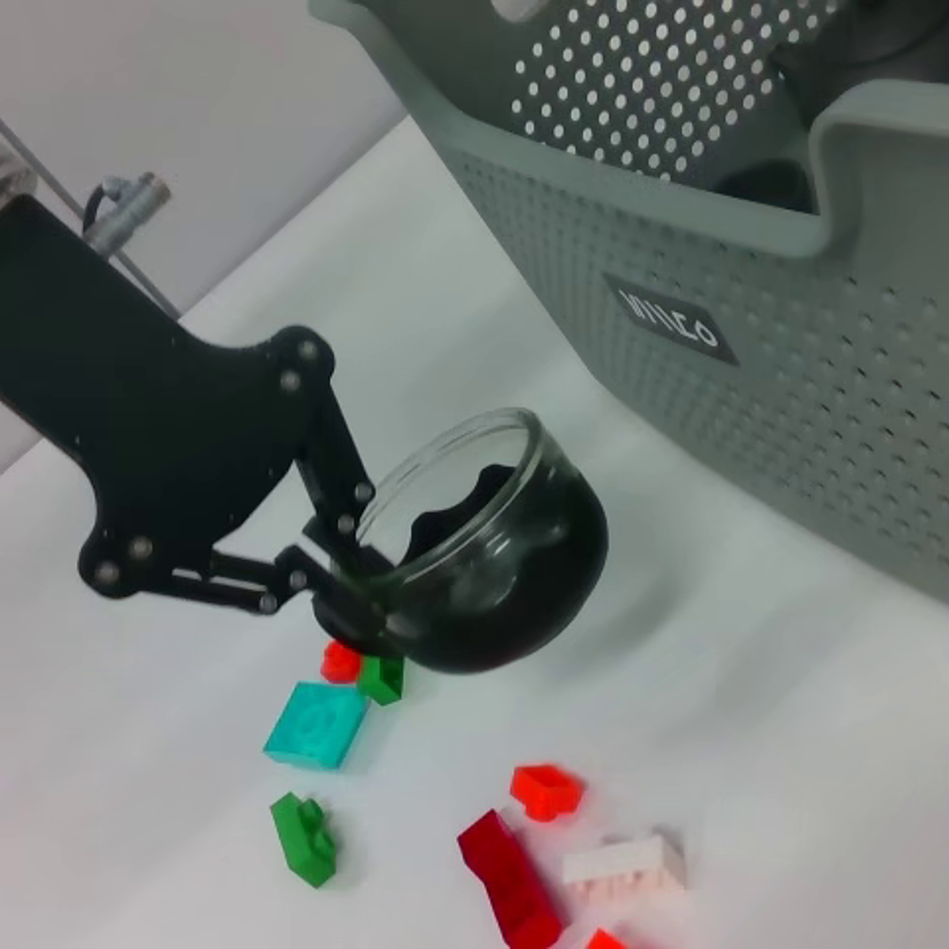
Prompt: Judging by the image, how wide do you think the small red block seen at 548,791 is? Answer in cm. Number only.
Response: 2.2

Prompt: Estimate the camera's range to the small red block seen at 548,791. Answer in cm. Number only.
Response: 36.5

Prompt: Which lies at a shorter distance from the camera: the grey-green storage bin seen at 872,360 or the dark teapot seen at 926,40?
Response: grey-green storage bin

